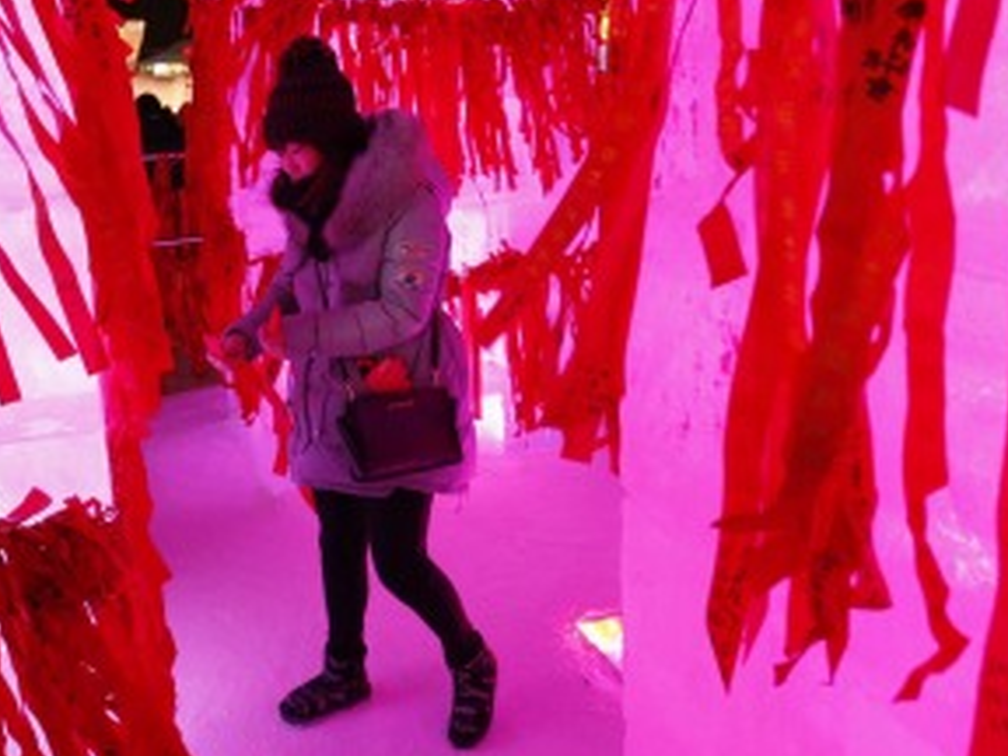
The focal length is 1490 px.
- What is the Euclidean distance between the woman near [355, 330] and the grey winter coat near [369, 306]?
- 6.2 centimetres
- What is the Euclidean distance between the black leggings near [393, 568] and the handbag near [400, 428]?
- 41.4 centimetres
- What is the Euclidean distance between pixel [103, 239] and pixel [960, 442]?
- 123.2 centimetres
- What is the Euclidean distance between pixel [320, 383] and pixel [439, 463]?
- 33.0 centimetres
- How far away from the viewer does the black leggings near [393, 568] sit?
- 352.4 centimetres
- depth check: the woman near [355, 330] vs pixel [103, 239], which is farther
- The woman near [355, 330]
